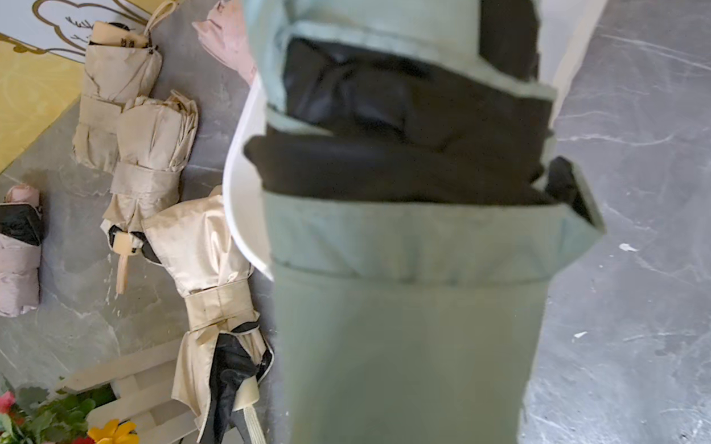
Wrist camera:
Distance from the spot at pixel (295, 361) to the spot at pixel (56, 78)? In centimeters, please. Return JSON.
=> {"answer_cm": 66.3}
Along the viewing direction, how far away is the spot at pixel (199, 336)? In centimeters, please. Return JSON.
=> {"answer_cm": 36.7}
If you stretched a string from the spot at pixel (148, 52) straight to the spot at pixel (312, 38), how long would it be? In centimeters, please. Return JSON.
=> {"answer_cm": 50.2}
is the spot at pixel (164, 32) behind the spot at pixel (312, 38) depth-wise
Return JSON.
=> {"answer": true}
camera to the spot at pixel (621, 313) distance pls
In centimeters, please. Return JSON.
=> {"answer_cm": 25.6}
